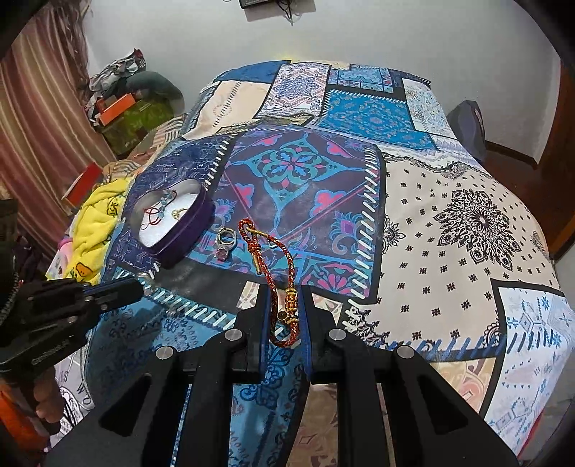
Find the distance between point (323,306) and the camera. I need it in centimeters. 16.8 cm
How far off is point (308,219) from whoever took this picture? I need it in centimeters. 21.7 cm
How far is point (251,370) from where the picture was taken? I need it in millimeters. 64 mm
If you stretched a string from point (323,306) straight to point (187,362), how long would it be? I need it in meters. 0.124 m
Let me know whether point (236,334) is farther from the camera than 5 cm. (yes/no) yes
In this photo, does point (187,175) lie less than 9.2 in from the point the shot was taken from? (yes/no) no
